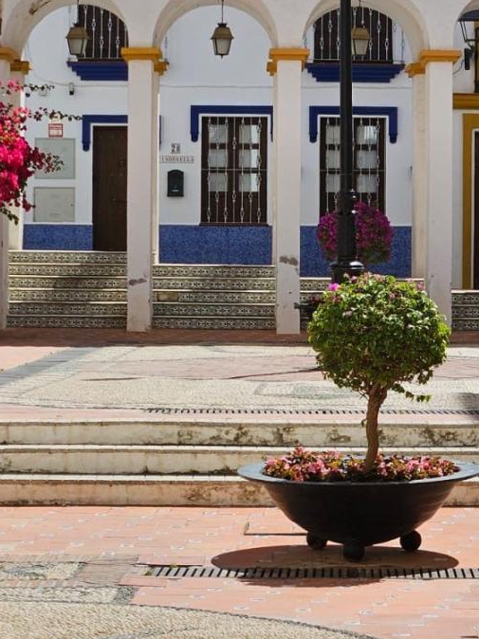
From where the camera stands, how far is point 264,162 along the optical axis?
99.6ft

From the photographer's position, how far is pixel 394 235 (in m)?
29.6

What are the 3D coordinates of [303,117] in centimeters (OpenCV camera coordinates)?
(107, -336, 3014)

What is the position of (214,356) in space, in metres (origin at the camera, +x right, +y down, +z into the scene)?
(-0.24, 0.37, 18.13)

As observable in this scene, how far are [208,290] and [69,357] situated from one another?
229 inches

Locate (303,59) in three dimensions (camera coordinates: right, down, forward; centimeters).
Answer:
(77, -313, 2179)

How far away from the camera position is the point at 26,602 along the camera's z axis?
761 centimetres

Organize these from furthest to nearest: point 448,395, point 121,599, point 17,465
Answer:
point 448,395 → point 17,465 → point 121,599

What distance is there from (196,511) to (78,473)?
0.90 metres

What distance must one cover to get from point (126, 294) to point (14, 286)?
1.70 m

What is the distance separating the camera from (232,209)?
99.2 feet

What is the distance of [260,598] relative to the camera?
797 centimetres

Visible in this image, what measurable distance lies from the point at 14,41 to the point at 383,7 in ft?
15.6

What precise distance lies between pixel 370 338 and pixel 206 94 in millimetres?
21835

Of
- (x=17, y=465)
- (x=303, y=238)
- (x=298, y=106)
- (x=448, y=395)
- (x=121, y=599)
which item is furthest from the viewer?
(x=303, y=238)

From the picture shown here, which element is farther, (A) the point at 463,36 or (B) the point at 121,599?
(A) the point at 463,36

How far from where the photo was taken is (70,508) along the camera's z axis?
10.7 metres

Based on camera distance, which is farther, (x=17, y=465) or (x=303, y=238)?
(x=303, y=238)

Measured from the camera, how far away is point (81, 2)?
22670mm

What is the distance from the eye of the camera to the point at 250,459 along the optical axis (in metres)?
11.1

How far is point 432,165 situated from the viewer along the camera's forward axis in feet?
72.1

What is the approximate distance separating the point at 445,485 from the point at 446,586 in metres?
0.71

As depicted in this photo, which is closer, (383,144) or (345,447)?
(345,447)
